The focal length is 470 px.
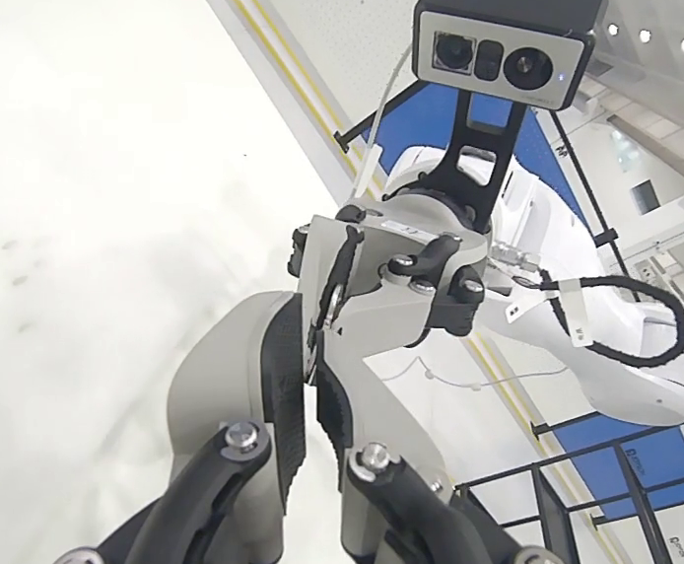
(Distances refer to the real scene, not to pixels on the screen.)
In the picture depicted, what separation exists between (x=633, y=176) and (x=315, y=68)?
4.80 meters

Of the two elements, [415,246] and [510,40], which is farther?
[415,246]

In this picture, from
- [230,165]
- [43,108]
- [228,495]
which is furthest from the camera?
[230,165]

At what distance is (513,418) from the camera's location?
368.5cm

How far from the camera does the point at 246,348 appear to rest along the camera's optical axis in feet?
0.31

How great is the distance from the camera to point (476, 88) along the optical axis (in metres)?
0.20

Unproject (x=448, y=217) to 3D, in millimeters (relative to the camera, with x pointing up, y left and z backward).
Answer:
(30, -51, -231)

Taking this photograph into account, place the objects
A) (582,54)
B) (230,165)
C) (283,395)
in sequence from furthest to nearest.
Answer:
(230,165), (582,54), (283,395)

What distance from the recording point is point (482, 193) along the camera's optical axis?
0.25 m

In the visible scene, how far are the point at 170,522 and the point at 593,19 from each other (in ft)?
0.66

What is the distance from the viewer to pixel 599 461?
3.33 metres

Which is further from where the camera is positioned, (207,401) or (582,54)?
(582,54)

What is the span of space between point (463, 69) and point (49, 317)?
8.35 inches

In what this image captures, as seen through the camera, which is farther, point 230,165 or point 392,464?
point 230,165

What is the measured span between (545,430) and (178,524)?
408.4cm

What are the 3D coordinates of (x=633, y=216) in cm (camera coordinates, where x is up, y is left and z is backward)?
(77.2, -344.7, -575.7)

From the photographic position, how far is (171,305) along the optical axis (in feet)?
0.95

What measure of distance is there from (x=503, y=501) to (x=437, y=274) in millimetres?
2852

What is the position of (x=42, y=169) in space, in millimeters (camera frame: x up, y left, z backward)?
(61, 160, -250)

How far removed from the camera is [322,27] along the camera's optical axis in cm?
270.2

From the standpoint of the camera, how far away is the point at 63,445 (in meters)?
0.19

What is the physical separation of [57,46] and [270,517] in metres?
0.33

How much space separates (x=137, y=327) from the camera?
0.849ft
